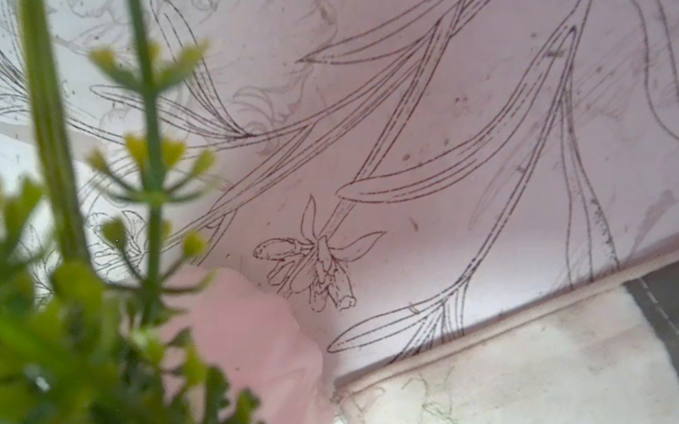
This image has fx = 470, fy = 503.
**Question:** How far from the camera would you say the spot at 246,118 is?
**Answer:** 0.174 m.

**Question:** Depth estimate for the spot at 338,101, please.
**Answer:** 0.170 m.

**Question:** Depth to the spot at 85,93, please.
**Answer:** 0.183 m.

**Question:** Please give distance of the spot at 246,118 from the spot at 338,101.
**Answer:** 0.033 m.

**Question:** Quick one: depth of the spot at 440,218?
**Answer:** 0.167 m.

**Question:** At what distance from the camera does the spot at 609,201 appear?
**Answer:** 0.160 m.

**Question:** Tell me how far into the scene the spot at 111,5 sits, measured from the camera.
**Answer:** 0.180 m.

